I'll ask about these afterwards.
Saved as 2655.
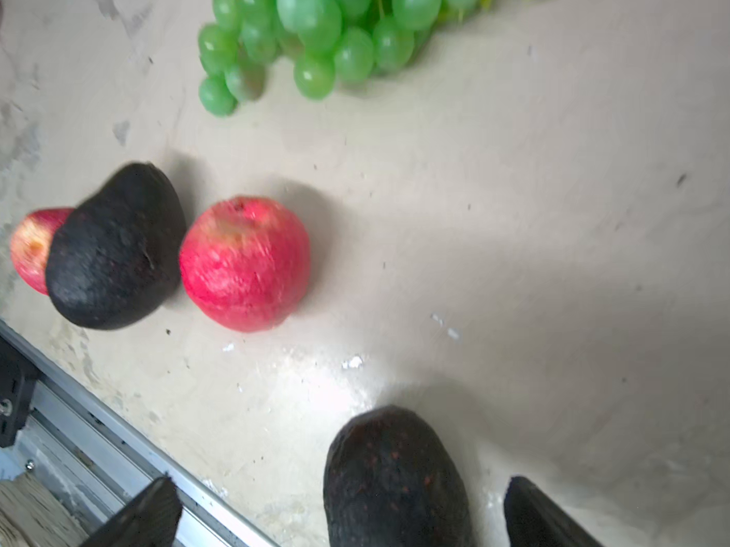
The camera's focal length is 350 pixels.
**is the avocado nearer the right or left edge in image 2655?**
left

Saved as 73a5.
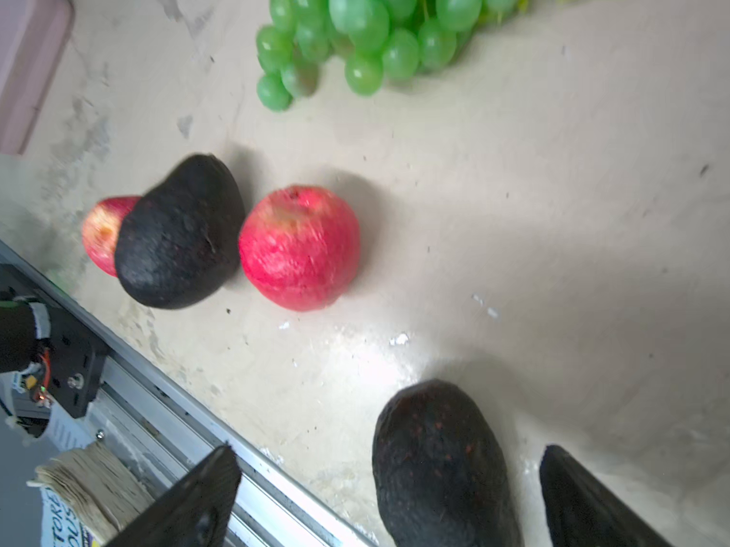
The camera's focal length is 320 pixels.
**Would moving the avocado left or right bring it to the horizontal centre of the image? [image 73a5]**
right

